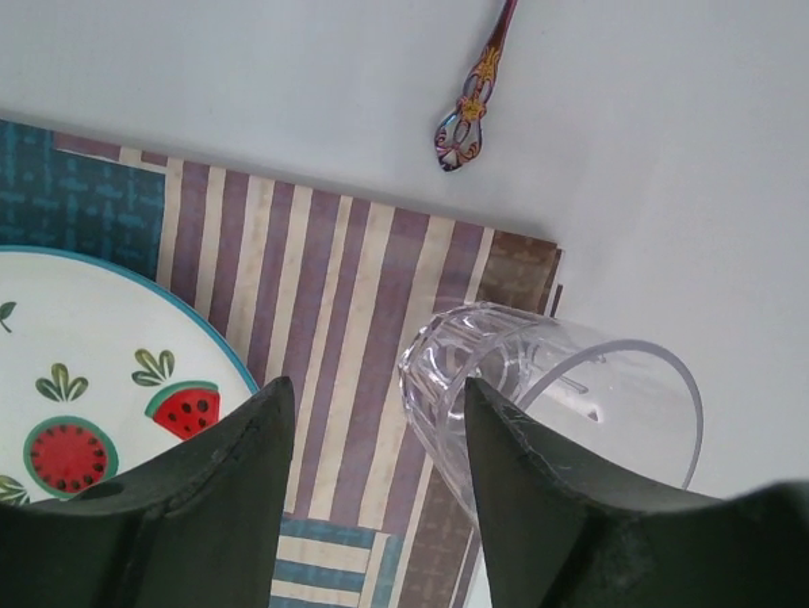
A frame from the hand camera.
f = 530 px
In this photo, with respect to the iridescent spoon located at (457, 134), does the plate located at (85, 371) appear left or right?
left
In the photo, compared with the plate located at (85, 371), is the iridescent spoon located at (457, 134) down or up?
up
